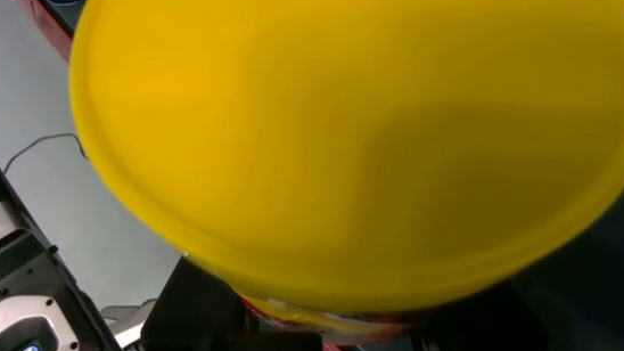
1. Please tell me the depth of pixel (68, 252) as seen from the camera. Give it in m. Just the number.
1.28
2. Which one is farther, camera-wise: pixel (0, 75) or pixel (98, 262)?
pixel (0, 75)
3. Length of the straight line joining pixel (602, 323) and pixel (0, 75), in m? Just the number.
2.05
